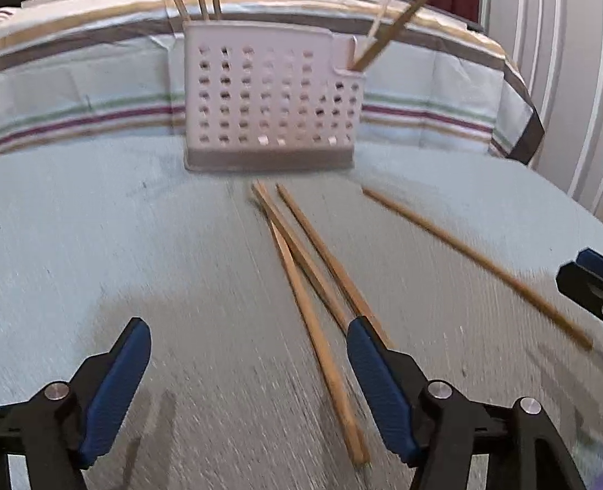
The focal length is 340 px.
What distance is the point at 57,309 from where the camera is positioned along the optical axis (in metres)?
0.146

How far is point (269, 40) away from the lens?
25.9cm

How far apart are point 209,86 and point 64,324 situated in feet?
0.758

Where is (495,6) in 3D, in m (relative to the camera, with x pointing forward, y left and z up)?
(0.798, -0.709, 0.789)

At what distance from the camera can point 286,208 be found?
267mm

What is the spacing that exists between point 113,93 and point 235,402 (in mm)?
487

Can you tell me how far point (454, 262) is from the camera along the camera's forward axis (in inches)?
9.20

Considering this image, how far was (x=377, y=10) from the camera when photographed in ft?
1.453

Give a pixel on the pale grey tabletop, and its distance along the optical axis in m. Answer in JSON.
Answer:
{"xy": [2, 278], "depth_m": 0.151}

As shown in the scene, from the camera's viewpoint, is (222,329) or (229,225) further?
(229,225)

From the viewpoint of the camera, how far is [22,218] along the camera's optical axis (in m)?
0.206

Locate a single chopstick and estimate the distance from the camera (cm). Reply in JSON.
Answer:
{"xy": [471, 255], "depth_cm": 24.0}

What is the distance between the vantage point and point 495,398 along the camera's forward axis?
140 mm

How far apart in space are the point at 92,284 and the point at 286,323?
0.371 ft

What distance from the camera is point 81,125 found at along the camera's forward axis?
1.409 ft

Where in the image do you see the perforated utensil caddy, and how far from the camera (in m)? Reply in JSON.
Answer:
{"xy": [269, 102], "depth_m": 0.294}

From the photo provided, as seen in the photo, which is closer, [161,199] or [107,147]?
[161,199]

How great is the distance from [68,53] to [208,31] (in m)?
0.312

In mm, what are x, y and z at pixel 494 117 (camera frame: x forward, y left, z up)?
(553, -387, 240)

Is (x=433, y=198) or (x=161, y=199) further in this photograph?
(x=433, y=198)
